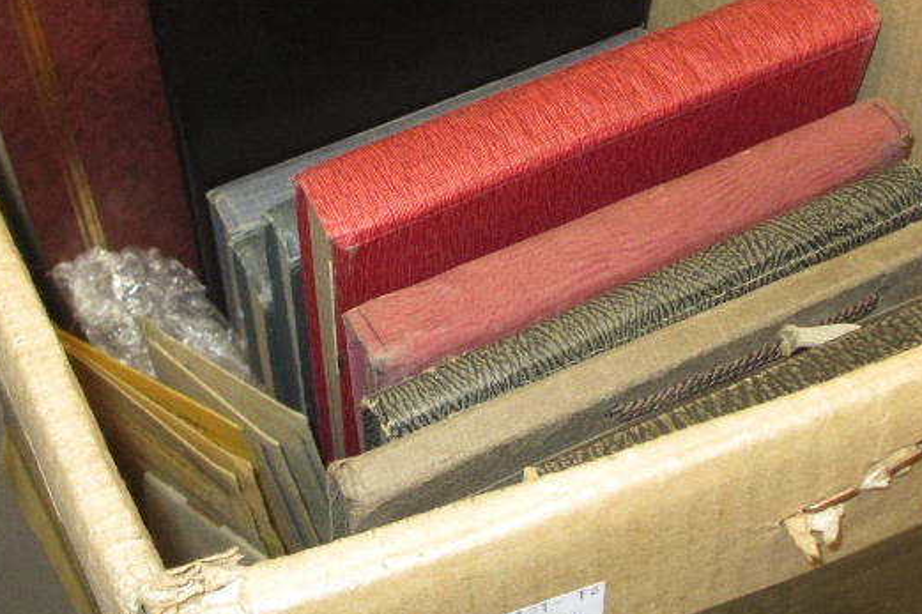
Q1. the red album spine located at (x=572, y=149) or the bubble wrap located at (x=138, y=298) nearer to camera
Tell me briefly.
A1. The nearer one is the red album spine.

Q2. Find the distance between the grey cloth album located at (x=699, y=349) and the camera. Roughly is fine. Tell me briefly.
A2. Maybe 19 in.

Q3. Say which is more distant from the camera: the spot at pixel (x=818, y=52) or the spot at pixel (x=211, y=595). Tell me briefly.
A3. The spot at pixel (x=818, y=52) is further away.

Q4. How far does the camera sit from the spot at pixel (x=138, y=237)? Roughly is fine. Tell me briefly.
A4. The depth is 29 in.

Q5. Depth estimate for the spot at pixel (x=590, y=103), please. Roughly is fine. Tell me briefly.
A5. The spot at pixel (x=590, y=103) sits about 22 in away.

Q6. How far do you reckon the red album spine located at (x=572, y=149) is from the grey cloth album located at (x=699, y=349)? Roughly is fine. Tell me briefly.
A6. Best guess: 4 in.

